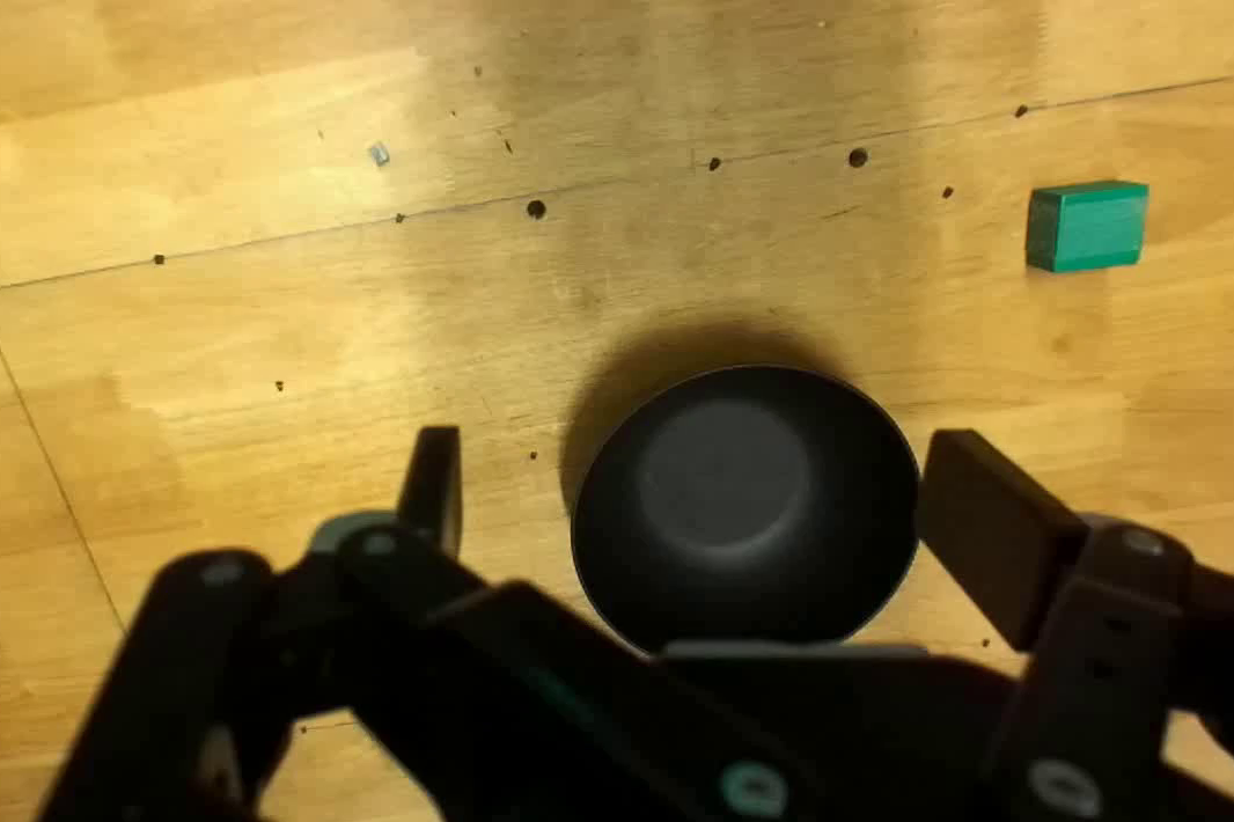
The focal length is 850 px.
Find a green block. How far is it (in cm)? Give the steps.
Pixel: (1086, 227)
Endpoints: (1087, 183), (1087, 271)
Apparent size = 271 - 183 = 88 px
Physical size: about 4.1 cm
Depth = focal length * physical size / apparent size = 850 * 4.1 / 88 = 39.6 cm
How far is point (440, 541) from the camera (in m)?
0.126
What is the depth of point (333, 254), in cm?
44.1
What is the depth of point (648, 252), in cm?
43.5
